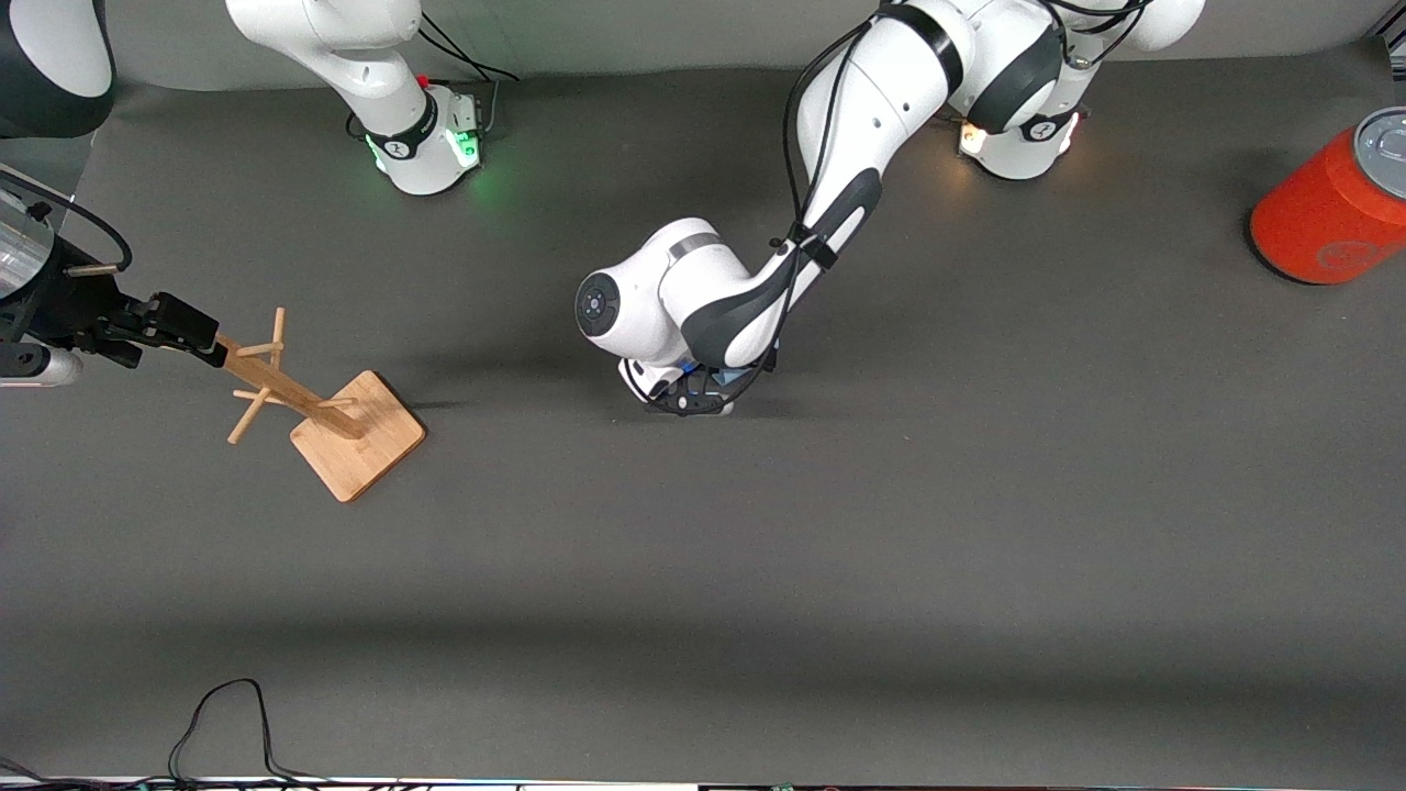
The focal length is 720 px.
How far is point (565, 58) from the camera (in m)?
1.332
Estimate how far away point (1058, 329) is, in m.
1.126
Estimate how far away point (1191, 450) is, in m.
1.047
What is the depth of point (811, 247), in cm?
70.4
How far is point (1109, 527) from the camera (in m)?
1.015
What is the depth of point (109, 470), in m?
1.116
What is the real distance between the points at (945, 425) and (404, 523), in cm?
81.7
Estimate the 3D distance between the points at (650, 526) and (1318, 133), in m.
1.319
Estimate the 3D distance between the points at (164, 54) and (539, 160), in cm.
72.3
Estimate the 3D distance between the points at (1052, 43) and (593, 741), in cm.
97.9
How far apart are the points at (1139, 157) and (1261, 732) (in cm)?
89.8
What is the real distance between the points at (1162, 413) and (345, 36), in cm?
127.1
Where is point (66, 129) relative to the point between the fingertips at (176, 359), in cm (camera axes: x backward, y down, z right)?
21.7, -14.4, 8.6
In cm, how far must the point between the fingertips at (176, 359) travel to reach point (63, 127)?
27.6
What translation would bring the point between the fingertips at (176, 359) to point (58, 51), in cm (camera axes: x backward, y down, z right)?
24.4, -18.4, 10.5
